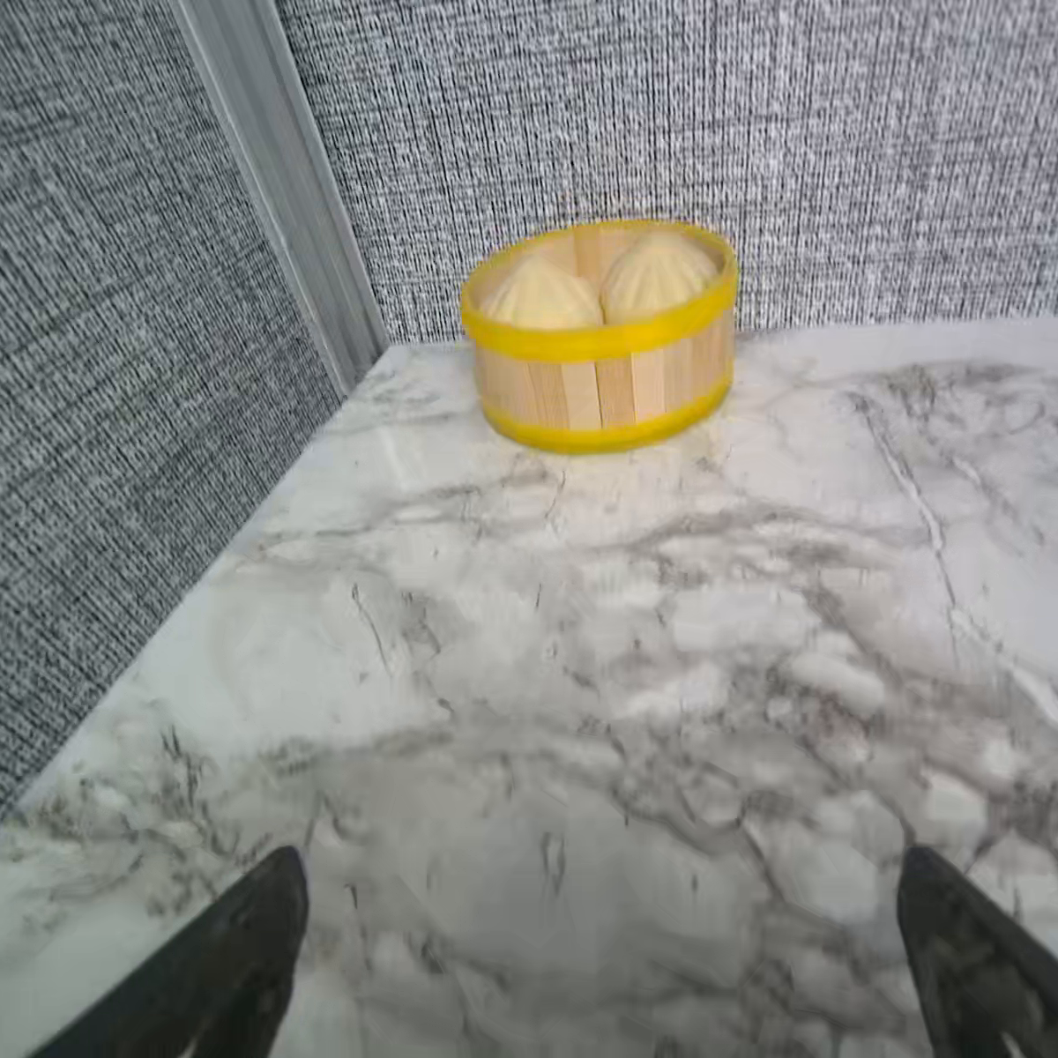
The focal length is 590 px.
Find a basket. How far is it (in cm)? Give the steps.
Position in the image: (611, 387)
Opposite edges: (469, 336), (732, 336)
Size in the image = 732 - 469 = 263 px
True size ≈ 13.8 cm
Distance = focal length · true size / size in the image = 590 · 13.8 / 263 = 31.0 cm
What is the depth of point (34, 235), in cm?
27.1
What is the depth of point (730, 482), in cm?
26.6
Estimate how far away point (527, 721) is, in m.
0.197
